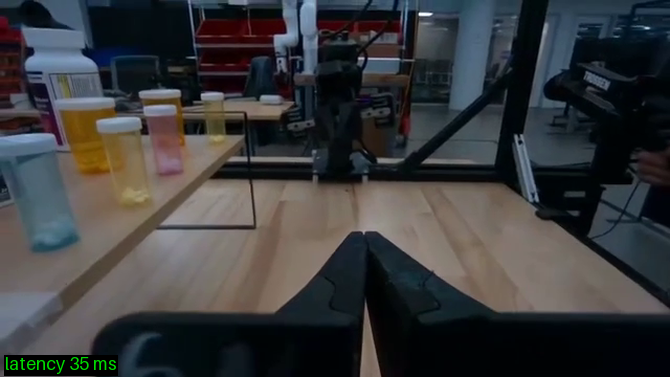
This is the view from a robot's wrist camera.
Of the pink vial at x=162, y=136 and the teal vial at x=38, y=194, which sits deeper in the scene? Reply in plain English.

Checking the pink vial at x=162, y=136 against the teal vial at x=38, y=194, the farther from the camera turns out to be the pink vial.

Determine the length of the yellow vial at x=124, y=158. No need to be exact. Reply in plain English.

A ruler laid along the yellow vial at x=124, y=158 would read about 6 cm.

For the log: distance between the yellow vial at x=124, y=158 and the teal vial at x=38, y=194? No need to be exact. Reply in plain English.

Going straight from the yellow vial at x=124, y=158 to the teal vial at x=38, y=194 covers 6 cm.

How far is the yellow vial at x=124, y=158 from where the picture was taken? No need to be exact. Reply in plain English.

The z-distance from the camera to the yellow vial at x=124, y=158 is 24 cm.

